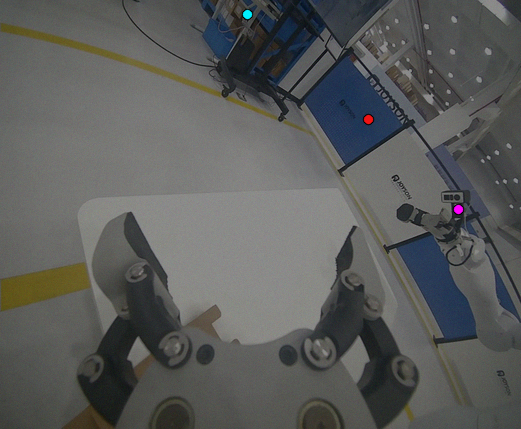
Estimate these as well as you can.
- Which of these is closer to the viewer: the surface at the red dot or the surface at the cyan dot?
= surface at the cyan dot
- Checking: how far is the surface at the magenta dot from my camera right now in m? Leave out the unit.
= 0.52
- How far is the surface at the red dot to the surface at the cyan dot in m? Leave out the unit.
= 2.18
